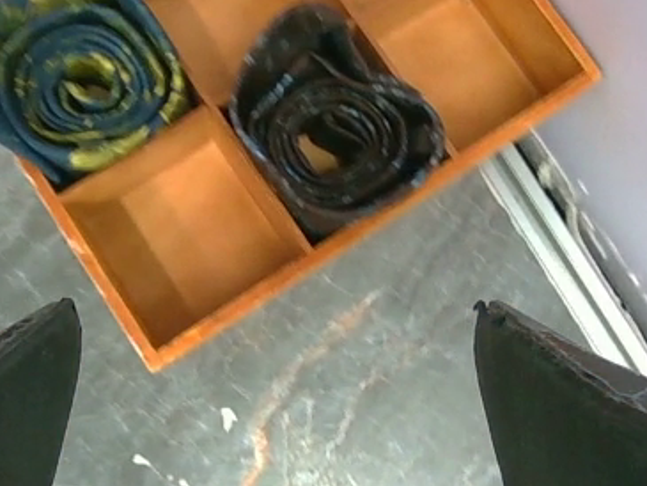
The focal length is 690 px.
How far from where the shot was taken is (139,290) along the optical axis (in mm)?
345

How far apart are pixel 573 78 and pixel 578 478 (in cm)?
28.9

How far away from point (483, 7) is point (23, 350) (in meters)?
0.34

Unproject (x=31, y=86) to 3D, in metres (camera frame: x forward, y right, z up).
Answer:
(0.317, -0.138, 0.074)

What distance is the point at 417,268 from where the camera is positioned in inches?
14.65

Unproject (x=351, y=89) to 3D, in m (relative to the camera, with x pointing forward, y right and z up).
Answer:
(0.333, 0.013, 0.073)

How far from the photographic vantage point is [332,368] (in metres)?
0.36

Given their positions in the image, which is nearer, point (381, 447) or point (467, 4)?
point (381, 447)

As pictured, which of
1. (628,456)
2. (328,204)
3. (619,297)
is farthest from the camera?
(619,297)

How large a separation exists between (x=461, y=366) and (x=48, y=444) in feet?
0.89

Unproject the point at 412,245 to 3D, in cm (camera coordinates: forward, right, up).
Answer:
(37.4, 4.7, -0.1)

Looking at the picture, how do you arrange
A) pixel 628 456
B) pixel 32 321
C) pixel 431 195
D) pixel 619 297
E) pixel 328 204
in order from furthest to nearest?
pixel 619 297 → pixel 431 195 → pixel 328 204 → pixel 32 321 → pixel 628 456

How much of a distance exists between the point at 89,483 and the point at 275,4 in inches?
10.61

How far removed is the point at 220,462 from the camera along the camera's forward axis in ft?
1.12

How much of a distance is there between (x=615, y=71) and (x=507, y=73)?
0.06m

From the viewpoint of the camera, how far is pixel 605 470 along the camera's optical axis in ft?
0.30

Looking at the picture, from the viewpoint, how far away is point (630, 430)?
87mm

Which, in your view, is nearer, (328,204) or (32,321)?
(32,321)

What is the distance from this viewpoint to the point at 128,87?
32.8cm

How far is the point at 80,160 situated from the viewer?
0.993ft

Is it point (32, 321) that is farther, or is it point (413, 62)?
point (413, 62)

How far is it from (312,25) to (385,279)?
136 mm

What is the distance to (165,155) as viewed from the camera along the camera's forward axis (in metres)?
0.34
